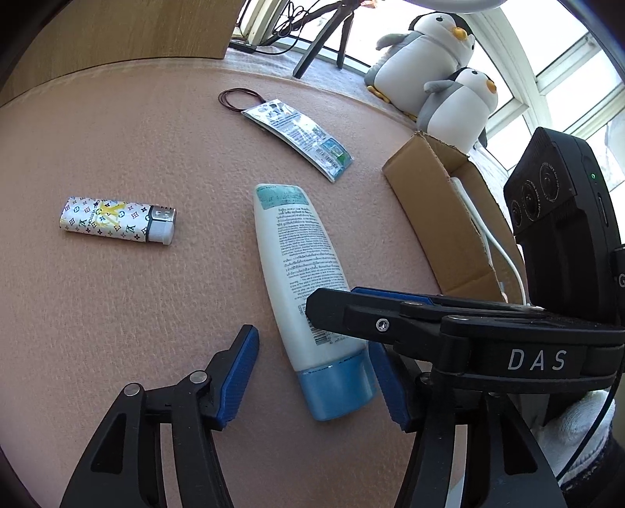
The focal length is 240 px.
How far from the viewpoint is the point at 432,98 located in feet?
1.073

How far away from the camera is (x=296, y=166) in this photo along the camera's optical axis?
0.622ft

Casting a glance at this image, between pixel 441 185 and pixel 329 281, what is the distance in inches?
5.83

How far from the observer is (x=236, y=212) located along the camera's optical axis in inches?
5.83

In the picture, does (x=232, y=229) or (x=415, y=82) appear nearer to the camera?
(x=232, y=229)

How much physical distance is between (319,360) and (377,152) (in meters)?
0.253

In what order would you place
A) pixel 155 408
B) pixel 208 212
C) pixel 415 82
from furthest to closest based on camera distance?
pixel 415 82 → pixel 208 212 → pixel 155 408

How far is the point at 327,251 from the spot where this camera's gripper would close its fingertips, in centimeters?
4.5

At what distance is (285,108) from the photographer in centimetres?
20.9

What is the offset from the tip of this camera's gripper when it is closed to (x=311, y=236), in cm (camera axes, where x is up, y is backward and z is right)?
(5.2, -0.5, -0.1)

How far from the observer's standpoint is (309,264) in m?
0.127

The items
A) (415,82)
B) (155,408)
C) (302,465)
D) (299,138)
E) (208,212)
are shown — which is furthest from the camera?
(415,82)

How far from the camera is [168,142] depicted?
14.3 centimetres

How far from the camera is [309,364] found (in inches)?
4.33

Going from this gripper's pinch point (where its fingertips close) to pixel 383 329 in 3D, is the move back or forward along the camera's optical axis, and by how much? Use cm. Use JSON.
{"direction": "back", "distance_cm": 4.5}

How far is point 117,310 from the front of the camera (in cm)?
9.4

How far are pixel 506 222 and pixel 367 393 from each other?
0.319 metres

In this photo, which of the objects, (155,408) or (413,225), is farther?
(413,225)

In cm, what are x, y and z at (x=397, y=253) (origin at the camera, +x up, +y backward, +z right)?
(1.2, -20.4, 7.4)

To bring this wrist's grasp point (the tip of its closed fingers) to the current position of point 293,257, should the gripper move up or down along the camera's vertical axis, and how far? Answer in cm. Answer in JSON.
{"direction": "up", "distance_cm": 3.9}

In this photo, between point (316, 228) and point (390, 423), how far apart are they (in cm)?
14.3

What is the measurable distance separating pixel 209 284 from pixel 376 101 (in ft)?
1.474

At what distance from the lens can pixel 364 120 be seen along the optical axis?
0.960 ft

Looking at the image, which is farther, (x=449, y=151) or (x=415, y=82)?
(x=415, y=82)

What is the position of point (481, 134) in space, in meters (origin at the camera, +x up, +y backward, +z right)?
(0.268, -0.345, 0.340)

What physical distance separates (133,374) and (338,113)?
1.096 ft

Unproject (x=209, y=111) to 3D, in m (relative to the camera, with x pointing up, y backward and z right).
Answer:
(0.143, -0.173, -0.095)
